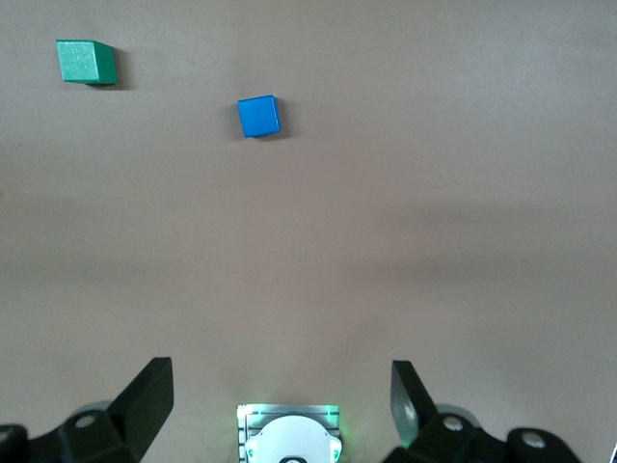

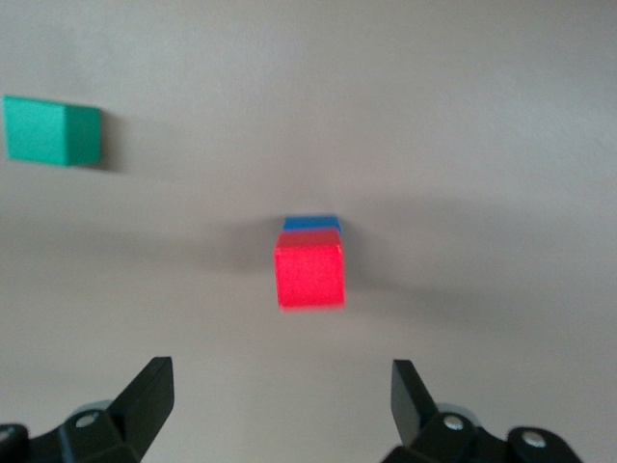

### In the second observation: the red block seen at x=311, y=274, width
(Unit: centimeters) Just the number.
5.1

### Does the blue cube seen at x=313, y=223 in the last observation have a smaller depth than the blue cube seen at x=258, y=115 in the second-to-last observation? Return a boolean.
true

